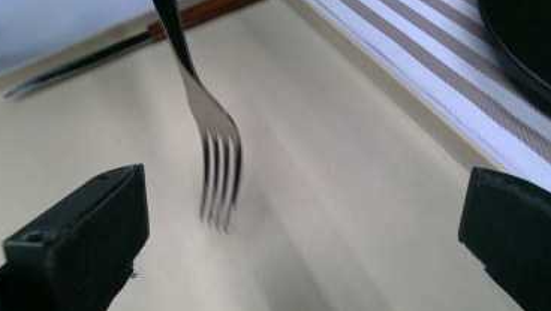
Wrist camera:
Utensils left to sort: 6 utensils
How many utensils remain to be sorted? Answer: There are 6 utensils left to sort.
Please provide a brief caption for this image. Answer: Metal fork between two dark gripper jaws
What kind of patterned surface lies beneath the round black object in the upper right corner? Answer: The round black object rests on a surface with grey and white stripes.
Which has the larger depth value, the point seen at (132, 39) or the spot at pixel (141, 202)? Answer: The point seen at (132, 39).
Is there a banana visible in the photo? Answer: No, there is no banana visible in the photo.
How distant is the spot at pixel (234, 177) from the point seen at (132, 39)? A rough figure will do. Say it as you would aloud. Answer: Fifteen centimetres.
